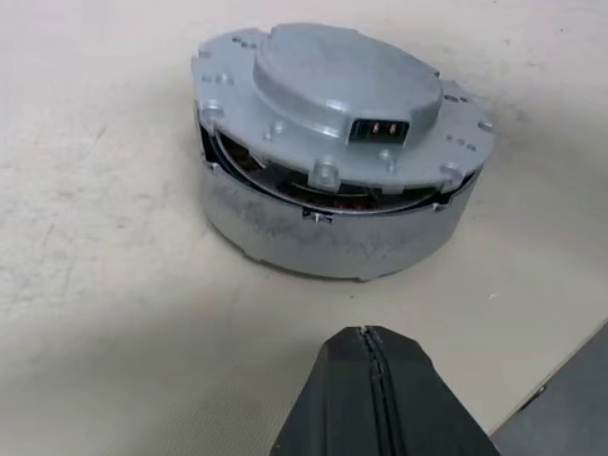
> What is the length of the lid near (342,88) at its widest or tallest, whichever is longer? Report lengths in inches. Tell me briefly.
The estimate for the length of the lid near (342,88) is 3.5 in.
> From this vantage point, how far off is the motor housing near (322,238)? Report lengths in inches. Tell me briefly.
From where the picture was taken, the motor housing near (322,238) is about 5.5 in away.
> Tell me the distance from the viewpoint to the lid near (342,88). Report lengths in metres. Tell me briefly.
The lid near (342,88) sits 0.131 m from the camera.
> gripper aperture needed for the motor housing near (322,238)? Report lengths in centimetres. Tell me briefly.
A gripper closing on the motor housing near (322,238) needs an opening of about 8.4 cm.
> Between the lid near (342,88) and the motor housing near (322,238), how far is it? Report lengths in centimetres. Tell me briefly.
The straight-line distance between the motor housing near (322,238) and the lid near (342,88) is 4.0 cm.
